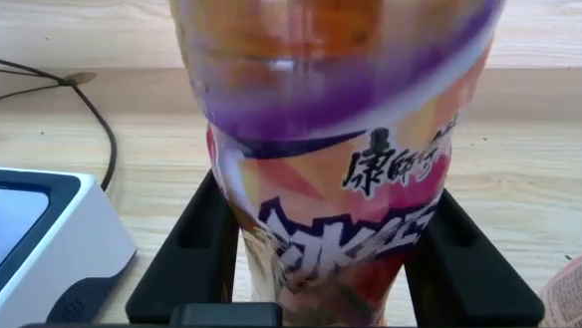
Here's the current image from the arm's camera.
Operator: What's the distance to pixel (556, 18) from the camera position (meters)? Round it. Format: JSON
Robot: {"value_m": 0.38}
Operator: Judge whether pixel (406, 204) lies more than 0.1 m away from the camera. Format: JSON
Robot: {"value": false}
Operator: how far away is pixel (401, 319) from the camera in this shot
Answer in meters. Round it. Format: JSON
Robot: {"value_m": 0.18}
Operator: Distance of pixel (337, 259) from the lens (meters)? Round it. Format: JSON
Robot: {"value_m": 0.08}
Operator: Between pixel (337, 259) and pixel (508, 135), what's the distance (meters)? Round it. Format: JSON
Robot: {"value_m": 0.31}
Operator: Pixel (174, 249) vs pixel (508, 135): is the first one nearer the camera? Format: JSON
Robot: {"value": true}
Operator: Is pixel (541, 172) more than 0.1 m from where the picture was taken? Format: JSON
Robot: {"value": true}
